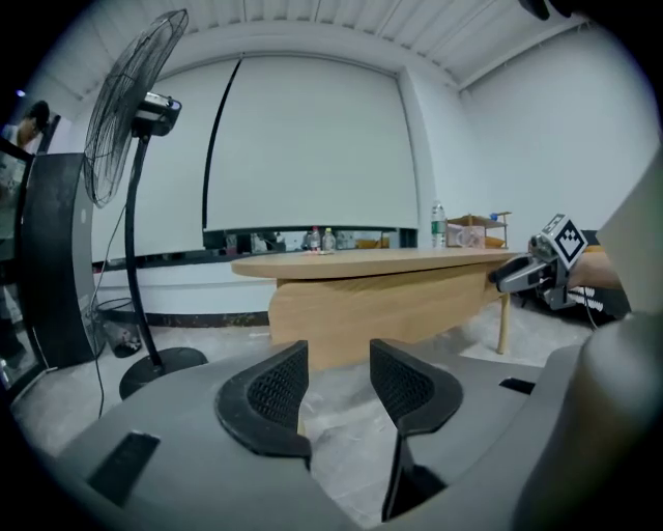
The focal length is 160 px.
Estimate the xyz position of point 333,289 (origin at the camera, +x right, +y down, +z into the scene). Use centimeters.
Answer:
(-0.3, 2.7, 17.1)

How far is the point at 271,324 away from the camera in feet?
0.529

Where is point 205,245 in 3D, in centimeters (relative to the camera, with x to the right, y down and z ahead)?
(-90.9, -14.0, 90.8)

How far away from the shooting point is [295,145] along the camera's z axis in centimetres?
97.5

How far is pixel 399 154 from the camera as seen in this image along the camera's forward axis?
1.199 m

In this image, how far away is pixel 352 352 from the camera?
7.22 inches

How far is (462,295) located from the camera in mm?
234

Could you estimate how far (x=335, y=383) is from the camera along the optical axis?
47.3 centimetres

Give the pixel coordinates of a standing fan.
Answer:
(130, 104)

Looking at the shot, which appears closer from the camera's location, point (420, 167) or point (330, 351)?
point (330, 351)

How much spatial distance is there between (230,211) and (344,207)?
0.811m

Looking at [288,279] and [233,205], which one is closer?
[288,279]

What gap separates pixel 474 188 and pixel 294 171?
1816mm

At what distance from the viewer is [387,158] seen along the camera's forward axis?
1.174 meters

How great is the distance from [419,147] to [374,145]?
0.458 metres

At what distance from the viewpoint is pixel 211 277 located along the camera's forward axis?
0.801 meters

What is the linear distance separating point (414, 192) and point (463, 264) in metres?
1.356

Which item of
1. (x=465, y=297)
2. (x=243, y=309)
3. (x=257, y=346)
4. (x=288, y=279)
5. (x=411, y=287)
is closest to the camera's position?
(x=288, y=279)
